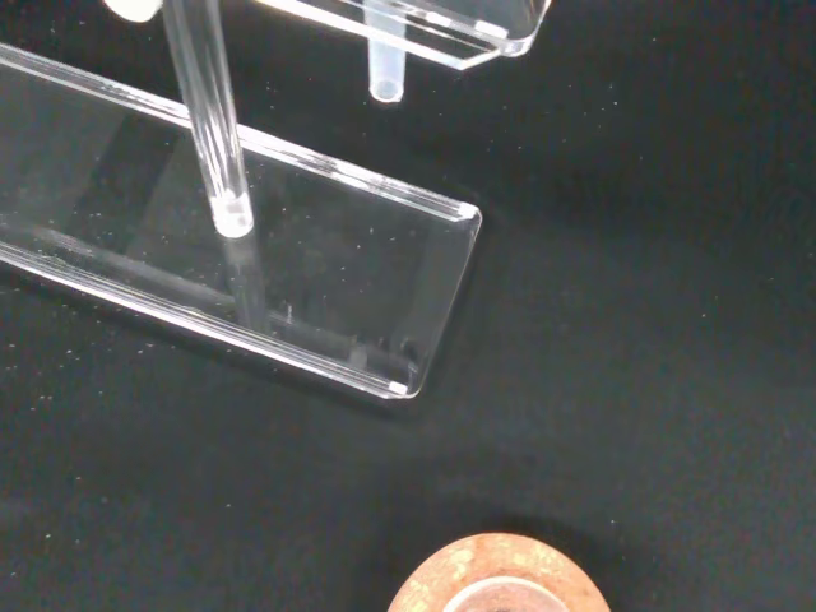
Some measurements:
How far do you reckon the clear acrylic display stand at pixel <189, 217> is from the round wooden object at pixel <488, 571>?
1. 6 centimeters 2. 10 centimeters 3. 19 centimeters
3.
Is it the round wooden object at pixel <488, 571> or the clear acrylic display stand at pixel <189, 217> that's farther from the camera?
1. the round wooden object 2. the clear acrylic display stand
2.
